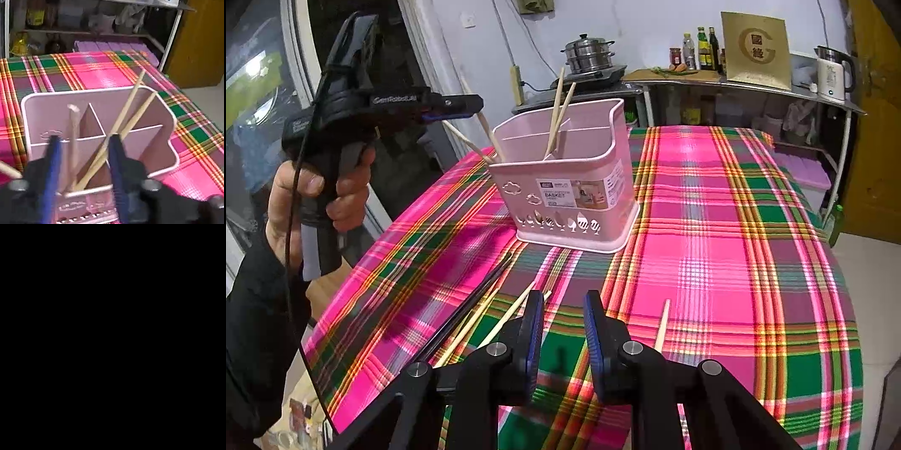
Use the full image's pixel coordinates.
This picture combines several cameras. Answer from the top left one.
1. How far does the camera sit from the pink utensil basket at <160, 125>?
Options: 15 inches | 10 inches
10 inches
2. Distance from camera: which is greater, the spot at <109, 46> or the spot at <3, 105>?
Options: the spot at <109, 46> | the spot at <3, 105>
the spot at <109, 46>
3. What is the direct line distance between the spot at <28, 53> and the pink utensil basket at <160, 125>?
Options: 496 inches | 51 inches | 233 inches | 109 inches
51 inches
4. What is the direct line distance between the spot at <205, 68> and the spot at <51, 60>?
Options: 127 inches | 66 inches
66 inches
